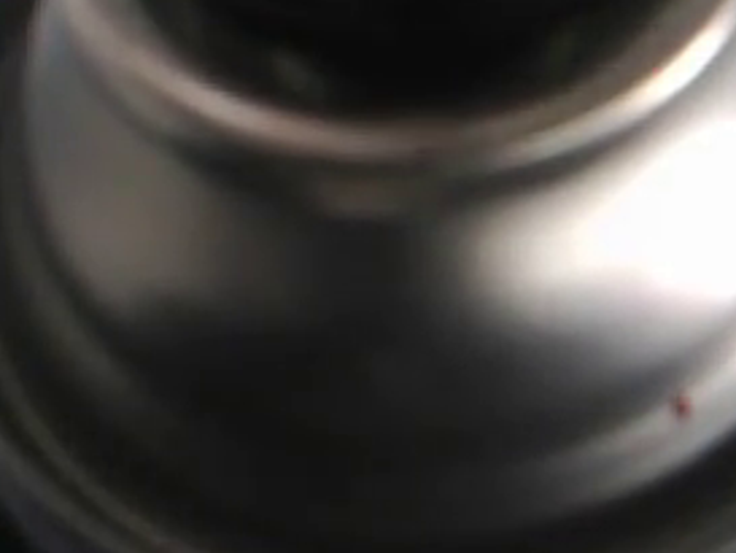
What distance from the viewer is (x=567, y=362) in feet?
0.25

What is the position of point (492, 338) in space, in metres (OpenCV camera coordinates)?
(0.007, 0.003, 0.074)

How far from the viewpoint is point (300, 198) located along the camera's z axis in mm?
73

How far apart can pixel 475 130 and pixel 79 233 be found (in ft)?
0.08

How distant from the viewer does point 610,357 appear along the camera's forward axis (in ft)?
0.25

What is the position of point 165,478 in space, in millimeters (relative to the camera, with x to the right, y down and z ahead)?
(-12, 12, 82)

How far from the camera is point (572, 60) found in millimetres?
71

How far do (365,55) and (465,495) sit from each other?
0.084 ft

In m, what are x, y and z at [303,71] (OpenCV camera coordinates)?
(-0.004, -0.011, 0.072)

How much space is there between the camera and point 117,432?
0.08 m

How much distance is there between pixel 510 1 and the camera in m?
0.07

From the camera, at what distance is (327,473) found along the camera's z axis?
0.08 metres

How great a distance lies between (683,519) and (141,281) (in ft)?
0.11

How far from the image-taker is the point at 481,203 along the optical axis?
72 mm

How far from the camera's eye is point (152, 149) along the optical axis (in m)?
0.08

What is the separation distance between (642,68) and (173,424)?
34mm
